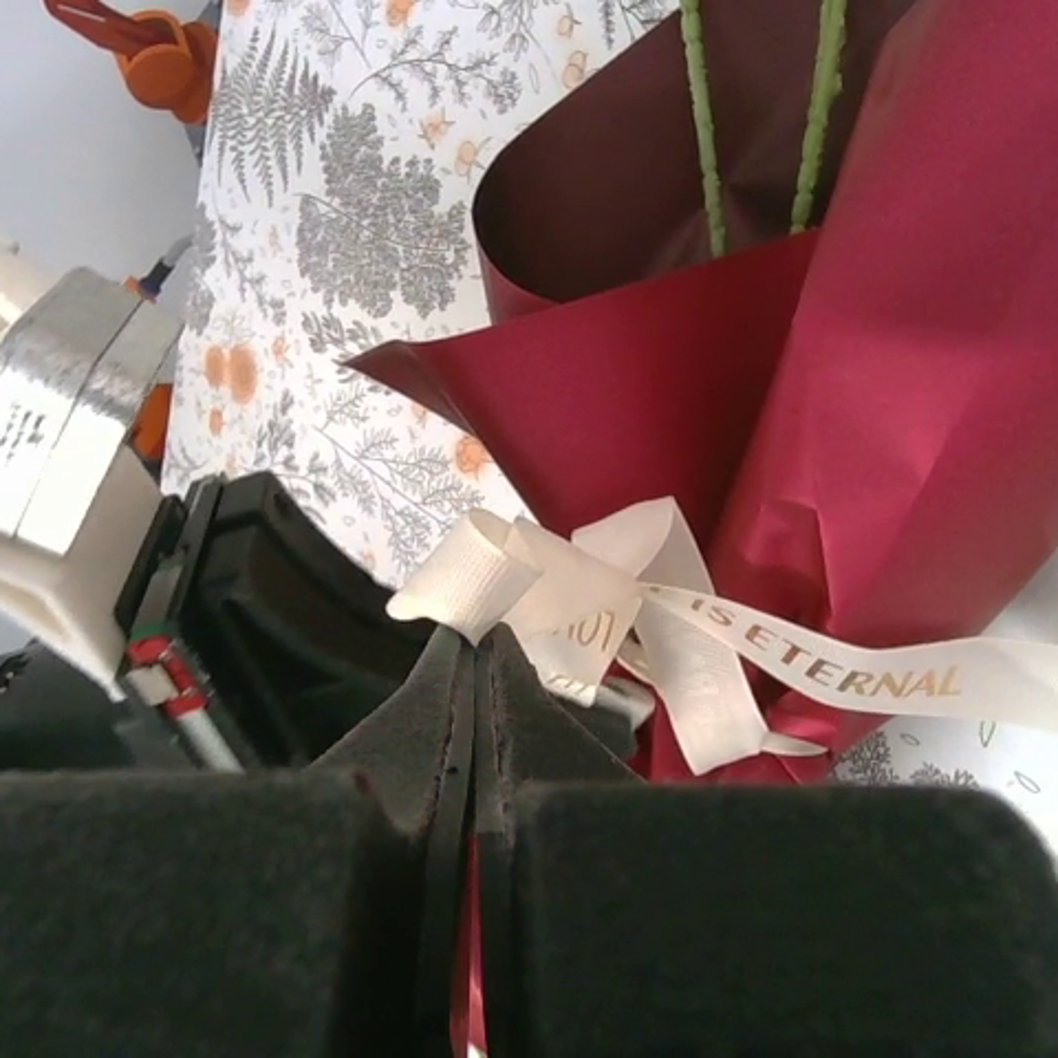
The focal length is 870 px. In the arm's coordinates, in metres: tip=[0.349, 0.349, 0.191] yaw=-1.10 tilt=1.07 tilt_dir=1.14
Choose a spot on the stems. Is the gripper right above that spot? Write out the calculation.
Stems: pixel (706, 133)
Going straight down, the gripper lands at: (796, 573)
Gap right in the picture: about -0.051 m
Gap up in the picture: about 0.126 m
Picture right, in the arm's axes = (cos(yaw), sin(yaw)) = (cos(-1.10), sin(-1.10)) = (0.454, -0.891)
Picture up, in the arm's axes = (-sin(yaw), cos(yaw)) = (0.891, 0.454)
Move = gap right * picture right + gap up * picture up = -0.051 * (0.454, -0.891) + 0.126 * (0.891, 0.454) = (0.089, 0.103) m
Goal = tip + move = (0.349, 0.349) + (0.089, 0.103) = (0.438, 0.452) m
Length of the move = sqrt(0.089^2 + 0.103^2) = 0.136 m
Lined up (within 0.02 m)? 0.136 >= 0.02, so no
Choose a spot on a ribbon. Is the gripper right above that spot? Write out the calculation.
Ribbon: pixel (838, 673)
Going straight down, the gripper lands at: (796, 573)
Gap right in the picture: about 0.011 m
Gap up in the picture: about -0.025 m
Picture right, in the arm's axes = (cos(yaw), sin(yaw)) = (cos(-1.10), sin(-1.10)) = (0.454, -0.891)
Picture up, in the arm's axes = (-sin(yaw), cos(yaw)) = (0.891, 0.454)
Move = gap right * picture right + gap up * picture up = 0.011 * (0.454, -0.891) + (-0.025) * (0.891, 0.454) = (-0.017, -0.021) m
Goal = tip + move = (0.349, 0.349) + (-0.017, -0.021) = (0.332, 0.328) m
Length of the move = sqrt((-0.017)^2 + (-0.021)^2) = 0.027 m
Lined up (within 0.02 m)? 0.027 >= 0.02, so no
